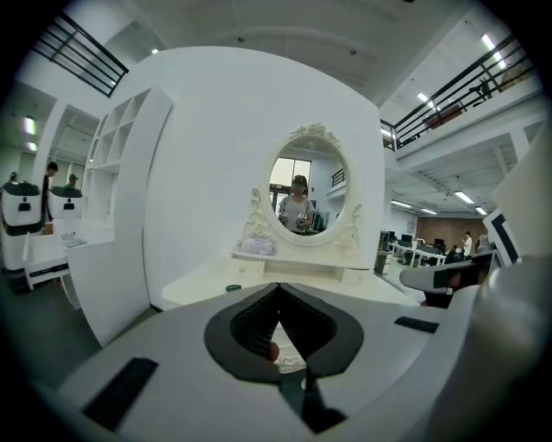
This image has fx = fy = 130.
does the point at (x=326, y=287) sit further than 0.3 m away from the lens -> yes
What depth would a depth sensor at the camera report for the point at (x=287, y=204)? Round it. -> 0.72 m
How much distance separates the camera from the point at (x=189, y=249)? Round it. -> 0.74 m
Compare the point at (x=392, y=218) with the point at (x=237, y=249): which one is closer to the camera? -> the point at (x=237, y=249)
